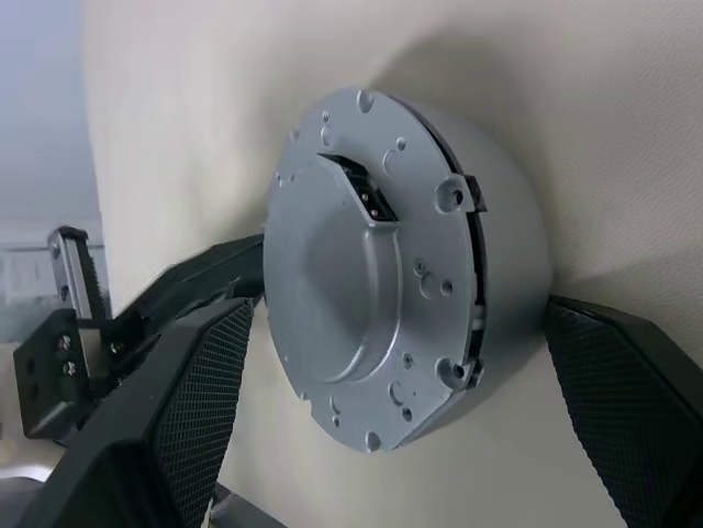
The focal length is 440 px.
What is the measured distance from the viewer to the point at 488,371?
85 millimetres

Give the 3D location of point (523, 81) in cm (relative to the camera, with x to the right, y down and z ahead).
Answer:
(4.2, -4.5, 10.4)

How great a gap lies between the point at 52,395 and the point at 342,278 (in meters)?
0.122

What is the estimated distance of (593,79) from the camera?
9.4cm

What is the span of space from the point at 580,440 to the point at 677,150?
0.061m

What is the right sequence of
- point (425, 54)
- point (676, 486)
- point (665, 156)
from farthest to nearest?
point (425, 54)
point (665, 156)
point (676, 486)

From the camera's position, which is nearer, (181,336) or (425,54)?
(181,336)

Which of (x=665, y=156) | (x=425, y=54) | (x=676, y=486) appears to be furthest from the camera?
(x=425, y=54)

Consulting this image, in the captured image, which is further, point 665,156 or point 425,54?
point 425,54

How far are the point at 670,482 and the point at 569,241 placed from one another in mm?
53

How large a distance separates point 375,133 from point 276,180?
1.77 inches

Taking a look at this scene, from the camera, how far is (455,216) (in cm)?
7.9

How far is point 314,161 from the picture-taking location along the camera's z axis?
10.6cm

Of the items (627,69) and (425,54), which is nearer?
(627,69)

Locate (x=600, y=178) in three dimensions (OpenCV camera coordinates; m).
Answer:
(0.055, -0.019, 0.094)

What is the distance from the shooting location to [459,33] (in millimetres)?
115

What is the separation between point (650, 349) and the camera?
6.8 cm

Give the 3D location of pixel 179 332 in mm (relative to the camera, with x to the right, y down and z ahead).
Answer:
(-31, 12, 76)

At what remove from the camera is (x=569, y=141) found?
9.8cm

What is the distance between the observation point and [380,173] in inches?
3.74

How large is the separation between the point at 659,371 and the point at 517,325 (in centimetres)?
2.7

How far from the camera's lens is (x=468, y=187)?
0.080 metres

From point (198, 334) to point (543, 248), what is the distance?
71mm
